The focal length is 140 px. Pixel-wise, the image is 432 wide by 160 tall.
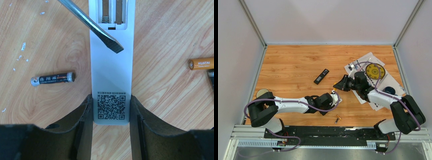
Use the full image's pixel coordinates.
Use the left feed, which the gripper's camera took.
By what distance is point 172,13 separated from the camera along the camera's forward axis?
4.89 inches

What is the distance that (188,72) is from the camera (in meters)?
0.138

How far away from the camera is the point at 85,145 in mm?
86

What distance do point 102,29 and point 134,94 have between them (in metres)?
0.074

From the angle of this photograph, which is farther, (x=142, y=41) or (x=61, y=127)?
(x=142, y=41)

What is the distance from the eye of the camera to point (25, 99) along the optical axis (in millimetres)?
162

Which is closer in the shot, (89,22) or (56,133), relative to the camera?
(56,133)

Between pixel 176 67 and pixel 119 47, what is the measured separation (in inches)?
2.51

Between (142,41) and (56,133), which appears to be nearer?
(56,133)

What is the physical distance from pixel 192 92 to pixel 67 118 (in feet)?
0.409

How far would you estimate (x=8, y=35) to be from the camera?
14.3cm

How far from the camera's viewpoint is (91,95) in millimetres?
139

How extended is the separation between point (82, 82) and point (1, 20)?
0.095 meters

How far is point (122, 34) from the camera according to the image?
4.41 inches

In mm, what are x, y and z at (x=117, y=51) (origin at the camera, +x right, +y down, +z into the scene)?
(8, -23, 116)

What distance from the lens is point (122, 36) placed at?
112mm

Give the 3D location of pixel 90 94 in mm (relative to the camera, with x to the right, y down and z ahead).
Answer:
(-17, 14, 146)
